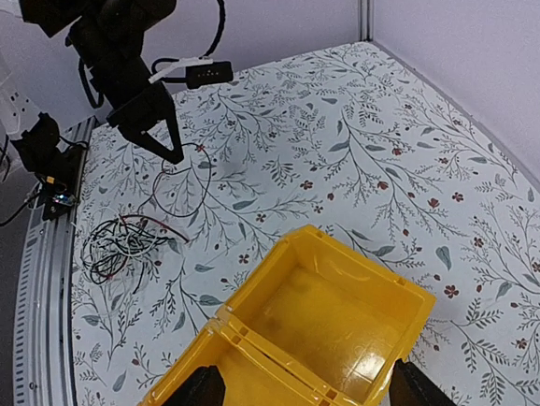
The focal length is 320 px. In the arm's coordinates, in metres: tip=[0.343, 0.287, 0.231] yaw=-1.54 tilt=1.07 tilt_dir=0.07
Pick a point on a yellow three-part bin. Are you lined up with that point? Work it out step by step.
Yellow three-part bin: at (305, 343)
Where the gripper would land if lowered vertically: (319, 402)
Gap right in the image: about -0.015 m
Gap up in the image: about 0.065 m
Image right, in the arm's axes = (cos(yaw), sin(yaw)) = (cos(-1.54), sin(-1.54)) = (0.031, -1.000)
Image up, in the arm's axes = (-sin(yaw), cos(yaw)) = (1.000, 0.031)
Move = gap right * image right + gap up * image up = -0.015 * (0.031, -1.000) + 0.065 * (1.000, 0.031) = (0.065, 0.017) m
Target = tip + move = (0.343, 0.287) + (0.065, 0.017) = (0.408, 0.304) m
Distance to move = sqrt(0.065^2 + 0.017^2) = 0.067 m
Lined up (within 0.02 m)? 0.067 >= 0.02, so no
